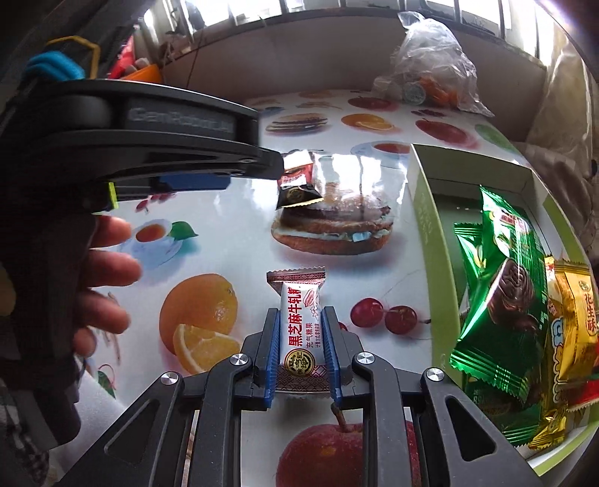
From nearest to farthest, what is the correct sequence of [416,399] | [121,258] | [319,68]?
[416,399] → [121,258] → [319,68]

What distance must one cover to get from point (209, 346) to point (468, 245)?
167 millimetres

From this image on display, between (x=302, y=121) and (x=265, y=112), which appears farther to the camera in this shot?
(x=265, y=112)

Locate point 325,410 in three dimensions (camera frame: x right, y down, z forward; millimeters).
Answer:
(14, 80, 99)

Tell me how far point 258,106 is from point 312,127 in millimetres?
210

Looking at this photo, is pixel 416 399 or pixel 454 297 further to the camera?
pixel 454 297

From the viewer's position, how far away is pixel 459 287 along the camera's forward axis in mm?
121

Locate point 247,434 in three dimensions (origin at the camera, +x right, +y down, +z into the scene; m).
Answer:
(-0.027, 0.097, 0.095)

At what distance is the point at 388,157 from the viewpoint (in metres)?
0.219

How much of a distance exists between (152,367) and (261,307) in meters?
0.093

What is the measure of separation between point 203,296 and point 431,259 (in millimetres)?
153

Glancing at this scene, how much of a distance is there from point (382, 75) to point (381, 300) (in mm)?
453

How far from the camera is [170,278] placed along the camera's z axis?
16.8 cm

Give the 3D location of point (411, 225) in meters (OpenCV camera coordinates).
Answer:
(0.086, -0.023, 0.160)

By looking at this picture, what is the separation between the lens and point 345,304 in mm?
133

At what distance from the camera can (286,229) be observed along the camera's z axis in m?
0.177

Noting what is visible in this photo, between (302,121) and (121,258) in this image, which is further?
(302,121)

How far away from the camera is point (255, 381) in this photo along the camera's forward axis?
70 millimetres

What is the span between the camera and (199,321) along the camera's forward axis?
141mm

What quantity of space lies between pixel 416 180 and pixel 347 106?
272 mm

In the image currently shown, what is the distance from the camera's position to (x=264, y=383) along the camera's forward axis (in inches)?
2.73

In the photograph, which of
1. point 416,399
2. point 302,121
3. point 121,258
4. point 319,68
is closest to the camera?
point 416,399

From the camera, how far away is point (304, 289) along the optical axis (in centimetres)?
12.3
